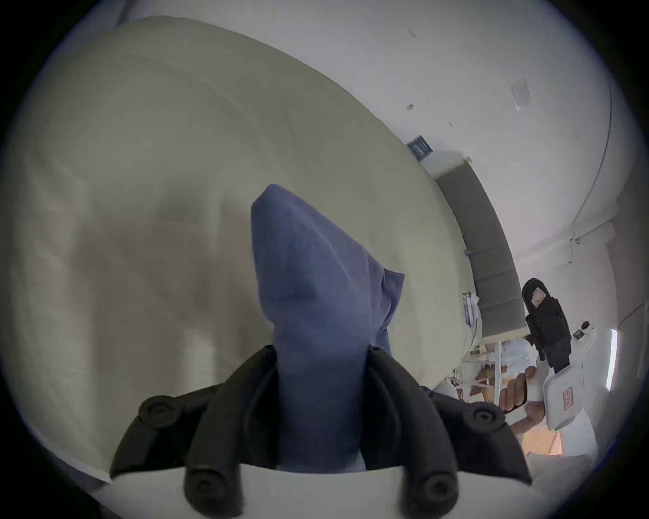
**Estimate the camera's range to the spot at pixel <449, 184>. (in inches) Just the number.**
43.0

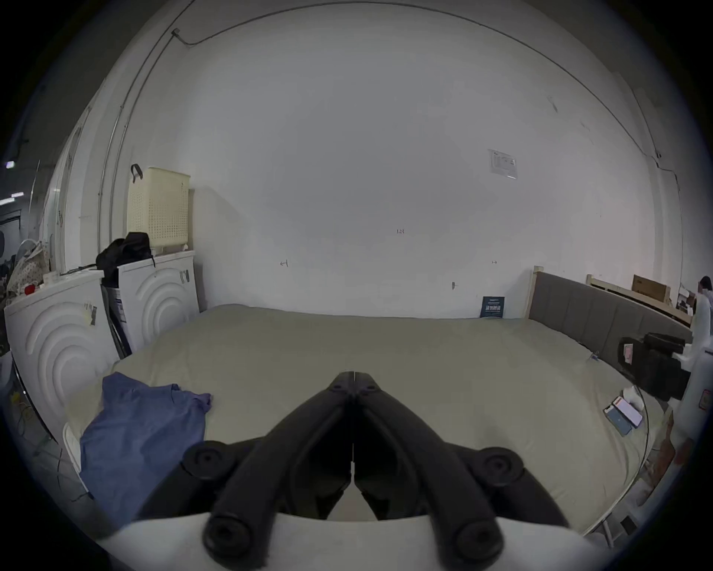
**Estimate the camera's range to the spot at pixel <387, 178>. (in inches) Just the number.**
40.2

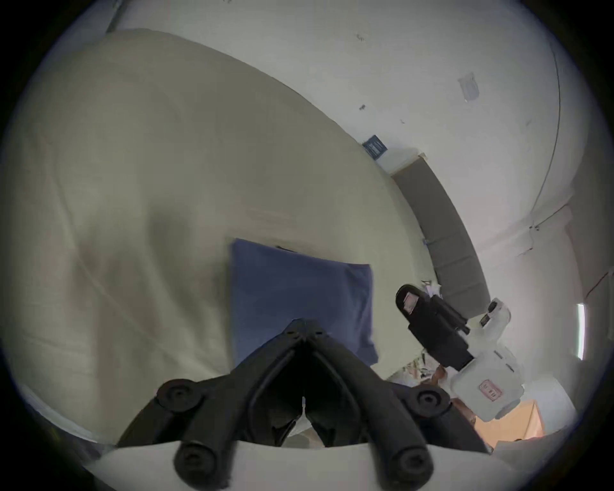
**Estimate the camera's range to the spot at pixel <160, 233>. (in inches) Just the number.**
5.4

